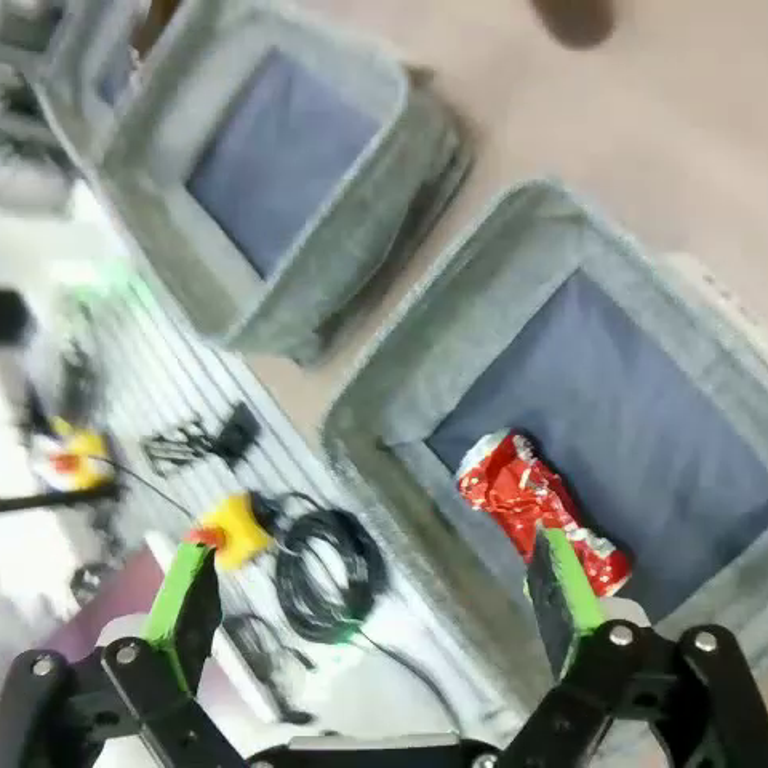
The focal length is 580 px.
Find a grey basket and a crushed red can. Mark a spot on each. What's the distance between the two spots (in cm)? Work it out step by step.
Grey basket: at (263, 220), depth ≈ 49.2 cm
Crushed red can: at (504, 480), depth ≈ 34.0 cm
Offset across the image ≈ 26.8 cm
Depth offset = 49.2 − 34.0 = 15.2 cm
Distance = √(offset across the image² + depth offset²) = √(26.8² + 15.2²) = 30.8 cm
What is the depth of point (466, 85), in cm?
38.3
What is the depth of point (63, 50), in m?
0.61
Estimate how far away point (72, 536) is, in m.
0.86
